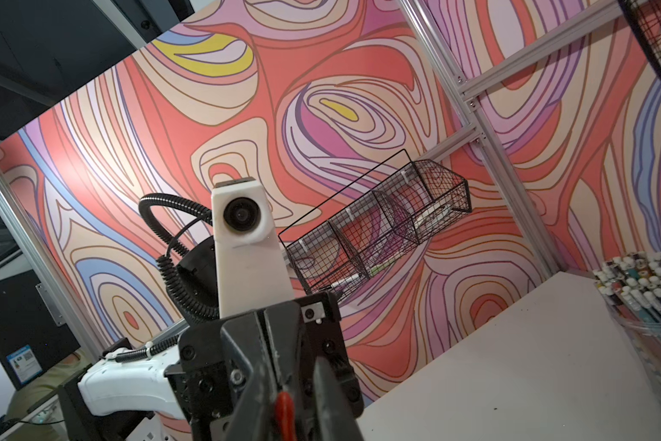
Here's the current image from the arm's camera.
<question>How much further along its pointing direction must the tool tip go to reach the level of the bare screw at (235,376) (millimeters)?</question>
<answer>About 32 mm</answer>
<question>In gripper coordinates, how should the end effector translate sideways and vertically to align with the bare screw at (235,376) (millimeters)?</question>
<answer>30 mm left, then 46 mm down</answer>
